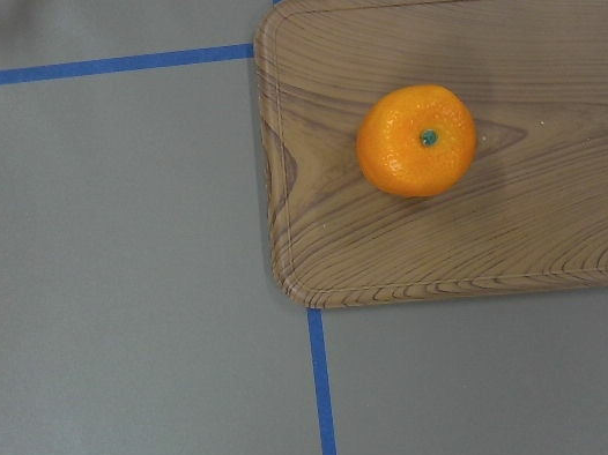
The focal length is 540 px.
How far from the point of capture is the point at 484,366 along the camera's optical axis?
0.39 m

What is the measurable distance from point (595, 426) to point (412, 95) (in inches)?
10.72

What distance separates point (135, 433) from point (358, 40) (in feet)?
1.05

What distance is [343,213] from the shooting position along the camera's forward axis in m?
0.38

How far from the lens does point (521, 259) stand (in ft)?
1.25

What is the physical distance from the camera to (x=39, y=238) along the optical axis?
1.243 ft

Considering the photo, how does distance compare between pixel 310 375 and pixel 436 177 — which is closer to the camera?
pixel 436 177

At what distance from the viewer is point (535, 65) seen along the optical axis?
1.238 feet

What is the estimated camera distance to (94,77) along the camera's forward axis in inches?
14.87

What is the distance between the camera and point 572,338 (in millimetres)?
391

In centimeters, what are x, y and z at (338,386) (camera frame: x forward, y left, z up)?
(38.7, -2.4, -11.3)

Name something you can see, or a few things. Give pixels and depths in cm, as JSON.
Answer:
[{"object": "orange", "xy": [417, 139], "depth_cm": 32.3}]

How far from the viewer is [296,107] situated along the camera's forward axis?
1.222ft

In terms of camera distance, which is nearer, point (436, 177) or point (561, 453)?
point (436, 177)

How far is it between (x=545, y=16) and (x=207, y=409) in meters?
0.36

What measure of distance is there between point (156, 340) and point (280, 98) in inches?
7.56

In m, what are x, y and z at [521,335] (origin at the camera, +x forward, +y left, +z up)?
(0.390, -0.155, -0.077)
